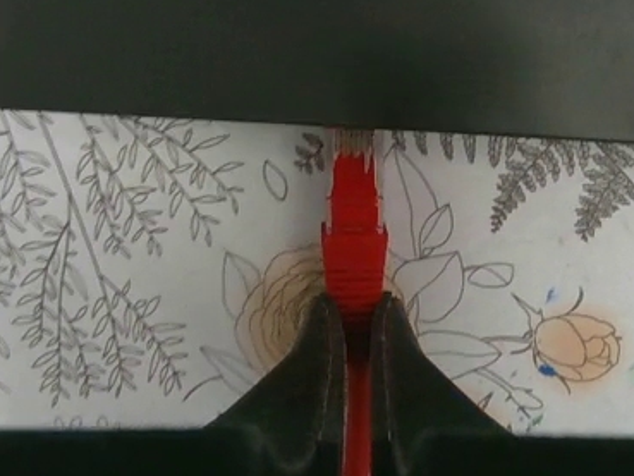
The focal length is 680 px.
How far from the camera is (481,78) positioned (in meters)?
0.117

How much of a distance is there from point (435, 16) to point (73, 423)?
0.135 m

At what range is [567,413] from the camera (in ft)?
0.496

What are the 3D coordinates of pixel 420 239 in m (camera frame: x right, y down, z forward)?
(0.023, 0.000, 0.150)

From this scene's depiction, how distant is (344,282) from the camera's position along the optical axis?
0.136m

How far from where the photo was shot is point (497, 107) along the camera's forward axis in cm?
11.8

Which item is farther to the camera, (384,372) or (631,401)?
(631,401)

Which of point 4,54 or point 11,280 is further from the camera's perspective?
point 11,280

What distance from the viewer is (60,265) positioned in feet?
0.553

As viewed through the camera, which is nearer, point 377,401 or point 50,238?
point 377,401

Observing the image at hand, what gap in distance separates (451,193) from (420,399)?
0.067m

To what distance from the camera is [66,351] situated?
173 mm

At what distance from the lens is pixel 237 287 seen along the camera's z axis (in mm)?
161

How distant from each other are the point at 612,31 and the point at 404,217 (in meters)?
0.058

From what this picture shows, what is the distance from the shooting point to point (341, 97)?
0.402 ft

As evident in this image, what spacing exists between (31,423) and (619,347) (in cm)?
14.7

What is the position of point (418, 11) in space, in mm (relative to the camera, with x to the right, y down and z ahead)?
(18, -40, 116)
